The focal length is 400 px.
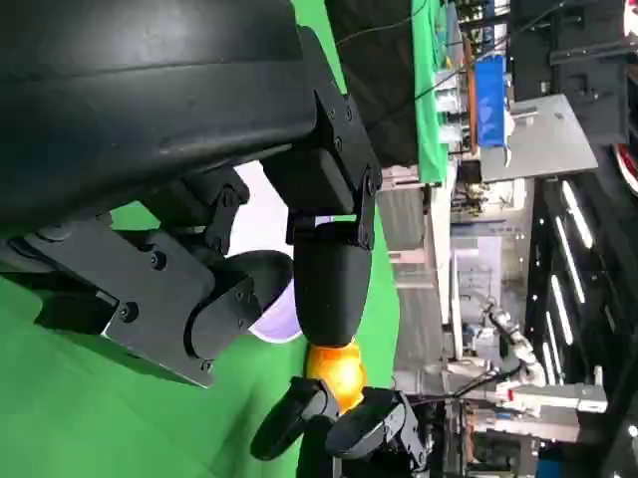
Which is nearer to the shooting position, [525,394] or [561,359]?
[525,394]

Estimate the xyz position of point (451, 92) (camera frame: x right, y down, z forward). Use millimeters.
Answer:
(333, -393, 1028)

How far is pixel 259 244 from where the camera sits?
0.303 m

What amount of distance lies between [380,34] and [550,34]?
6.356 feet

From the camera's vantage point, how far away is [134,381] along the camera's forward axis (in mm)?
187

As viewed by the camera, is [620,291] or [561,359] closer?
[620,291]

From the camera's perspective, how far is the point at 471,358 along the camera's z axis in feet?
9.301

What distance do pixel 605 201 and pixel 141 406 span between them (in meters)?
5.453

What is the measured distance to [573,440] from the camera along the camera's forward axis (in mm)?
4625

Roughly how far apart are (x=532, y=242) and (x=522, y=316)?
0.999 metres

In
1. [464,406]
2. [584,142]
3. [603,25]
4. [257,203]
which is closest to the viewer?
[257,203]

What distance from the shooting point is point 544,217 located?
5077 mm

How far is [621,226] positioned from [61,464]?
207.71 inches

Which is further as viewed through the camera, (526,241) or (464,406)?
(526,241)

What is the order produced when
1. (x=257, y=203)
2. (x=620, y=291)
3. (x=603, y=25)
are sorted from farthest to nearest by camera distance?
(x=620, y=291) > (x=603, y=25) > (x=257, y=203)

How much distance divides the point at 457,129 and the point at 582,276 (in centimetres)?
486.6

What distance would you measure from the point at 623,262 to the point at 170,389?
17.157 ft

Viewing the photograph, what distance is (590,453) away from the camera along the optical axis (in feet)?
15.033

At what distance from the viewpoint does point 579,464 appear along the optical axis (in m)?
4.624

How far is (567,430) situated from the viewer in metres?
4.631

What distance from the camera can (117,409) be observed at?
0.177 metres

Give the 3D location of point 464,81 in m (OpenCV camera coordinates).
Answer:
(0.395, -0.454, 1.106)

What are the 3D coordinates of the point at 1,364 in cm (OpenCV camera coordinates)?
(-11.2, 4.3, 13.5)
